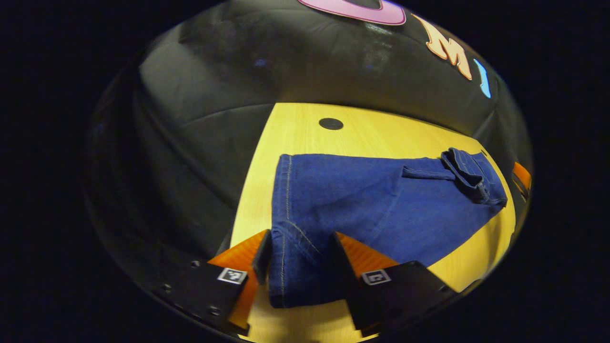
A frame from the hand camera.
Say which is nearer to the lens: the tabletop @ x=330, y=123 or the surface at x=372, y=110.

The tabletop @ x=330, y=123.

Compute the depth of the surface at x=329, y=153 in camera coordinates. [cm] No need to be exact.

Roughly 25 cm.

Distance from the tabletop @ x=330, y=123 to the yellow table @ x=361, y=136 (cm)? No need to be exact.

Roughly 8 cm.

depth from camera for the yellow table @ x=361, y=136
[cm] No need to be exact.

Roughly 29 cm.

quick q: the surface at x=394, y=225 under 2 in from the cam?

No.

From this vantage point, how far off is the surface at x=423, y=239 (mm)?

Roughly 119 mm.

